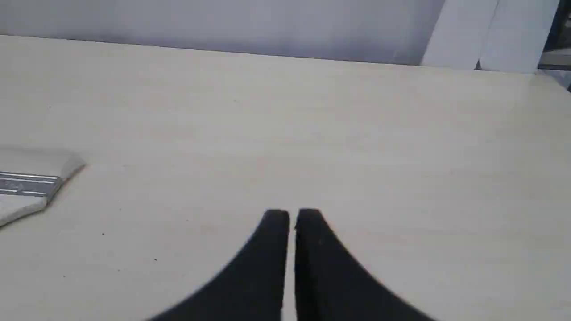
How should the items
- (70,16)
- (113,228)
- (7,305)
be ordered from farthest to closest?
(70,16)
(113,228)
(7,305)

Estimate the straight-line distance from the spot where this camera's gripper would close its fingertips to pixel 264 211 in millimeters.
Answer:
255

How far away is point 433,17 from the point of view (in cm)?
70.2

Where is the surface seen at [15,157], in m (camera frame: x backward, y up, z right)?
(-0.399, -0.007, -0.269)

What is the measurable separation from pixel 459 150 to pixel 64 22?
25.54 inches

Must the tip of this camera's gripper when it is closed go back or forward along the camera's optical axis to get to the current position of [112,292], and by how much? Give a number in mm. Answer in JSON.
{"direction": "forward", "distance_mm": 167}

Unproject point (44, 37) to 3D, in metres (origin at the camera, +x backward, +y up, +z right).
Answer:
(-0.684, 0.194, -0.411)

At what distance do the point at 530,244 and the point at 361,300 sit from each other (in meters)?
0.38

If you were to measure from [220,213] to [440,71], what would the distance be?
53.1 cm

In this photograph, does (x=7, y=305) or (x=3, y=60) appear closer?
(x=7, y=305)

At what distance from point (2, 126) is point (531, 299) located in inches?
21.37

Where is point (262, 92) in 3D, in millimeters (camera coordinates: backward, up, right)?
(-578, 85, -34)

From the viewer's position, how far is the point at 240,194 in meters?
0.39

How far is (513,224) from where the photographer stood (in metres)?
0.40

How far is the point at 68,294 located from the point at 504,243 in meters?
0.36

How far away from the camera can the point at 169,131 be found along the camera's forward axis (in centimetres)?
47.0

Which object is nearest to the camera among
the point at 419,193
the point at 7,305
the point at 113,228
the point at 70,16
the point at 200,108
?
the point at 7,305

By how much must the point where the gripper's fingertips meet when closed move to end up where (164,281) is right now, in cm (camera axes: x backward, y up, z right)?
(-18.0, -7.1, -9.3)

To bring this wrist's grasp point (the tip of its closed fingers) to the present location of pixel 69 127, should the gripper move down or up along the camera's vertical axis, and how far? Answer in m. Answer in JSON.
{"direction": "up", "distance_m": 0.053}

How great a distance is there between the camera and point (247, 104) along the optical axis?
1.782 feet

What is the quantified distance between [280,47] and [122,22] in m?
0.27

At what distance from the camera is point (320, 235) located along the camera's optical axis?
3.83 inches

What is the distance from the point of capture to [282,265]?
0.09m

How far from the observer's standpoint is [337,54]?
0.73m

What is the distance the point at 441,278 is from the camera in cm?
32.9

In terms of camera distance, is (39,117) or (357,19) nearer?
(39,117)

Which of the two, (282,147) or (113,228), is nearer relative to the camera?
(113,228)
